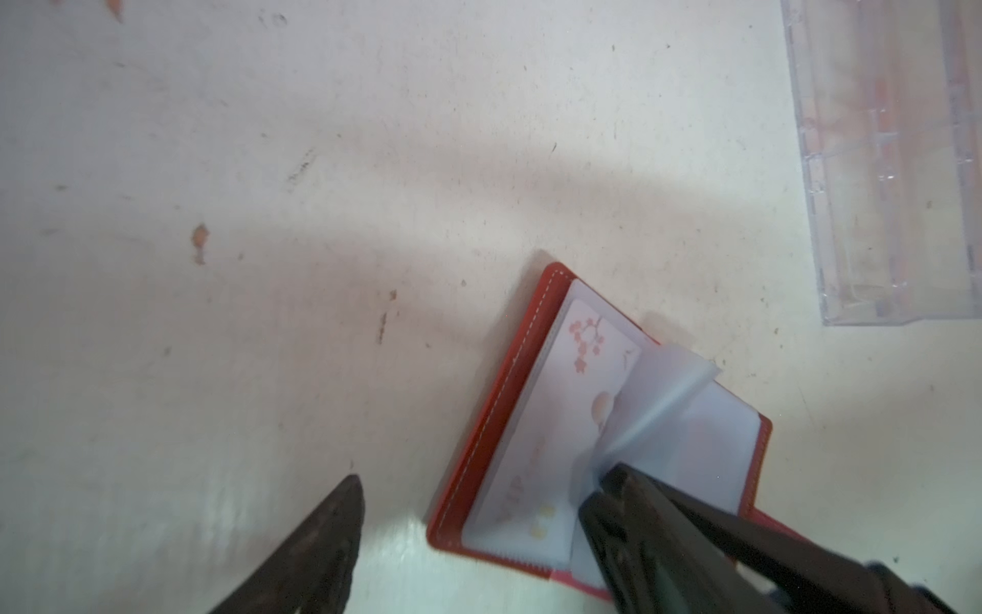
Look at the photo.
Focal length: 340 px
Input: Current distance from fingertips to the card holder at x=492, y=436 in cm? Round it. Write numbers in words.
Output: Three centimetres.
